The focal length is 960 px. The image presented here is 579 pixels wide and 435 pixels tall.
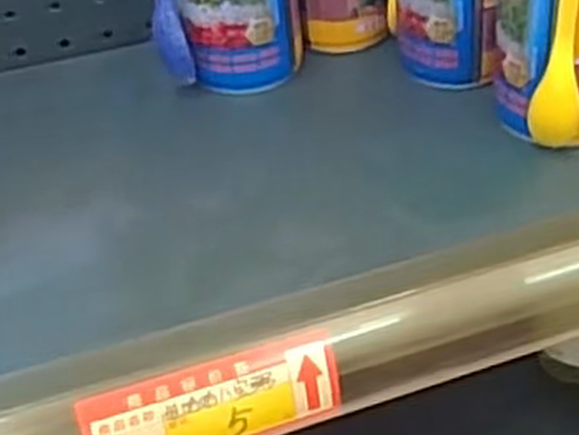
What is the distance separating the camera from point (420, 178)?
1.456ft

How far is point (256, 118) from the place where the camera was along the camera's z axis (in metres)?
0.50

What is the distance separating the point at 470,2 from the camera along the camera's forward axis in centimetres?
47.1

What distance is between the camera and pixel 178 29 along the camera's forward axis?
0.50m

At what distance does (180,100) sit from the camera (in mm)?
523

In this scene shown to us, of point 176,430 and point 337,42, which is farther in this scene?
point 337,42

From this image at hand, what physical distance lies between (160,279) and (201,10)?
0.15m

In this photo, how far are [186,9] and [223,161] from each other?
83 mm

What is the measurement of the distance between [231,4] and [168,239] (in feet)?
0.43

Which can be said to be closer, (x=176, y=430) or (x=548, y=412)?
(x=176, y=430)

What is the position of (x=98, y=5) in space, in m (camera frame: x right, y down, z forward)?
(-0.110, -0.122, 0.557)

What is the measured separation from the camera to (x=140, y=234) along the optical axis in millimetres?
438

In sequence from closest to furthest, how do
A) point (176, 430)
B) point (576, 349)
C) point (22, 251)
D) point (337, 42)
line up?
point (176, 430), point (22, 251), point (337, 42), point (576, 349)

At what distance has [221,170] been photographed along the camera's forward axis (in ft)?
1.55

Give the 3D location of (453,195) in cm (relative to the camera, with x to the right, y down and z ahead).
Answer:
(7.4, -1.0, 43.2)

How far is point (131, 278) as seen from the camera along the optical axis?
41.6 centimetres

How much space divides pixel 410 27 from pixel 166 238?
0.17 meters

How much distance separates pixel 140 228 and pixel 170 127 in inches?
3.22

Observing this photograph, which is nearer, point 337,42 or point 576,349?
point 337,42

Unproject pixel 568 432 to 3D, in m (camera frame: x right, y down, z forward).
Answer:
(0.188, 0.144, 0.646)

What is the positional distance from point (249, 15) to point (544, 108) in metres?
0.16

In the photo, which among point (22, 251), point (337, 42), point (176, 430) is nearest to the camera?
point (176, 430)

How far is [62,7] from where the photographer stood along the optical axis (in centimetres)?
55.2
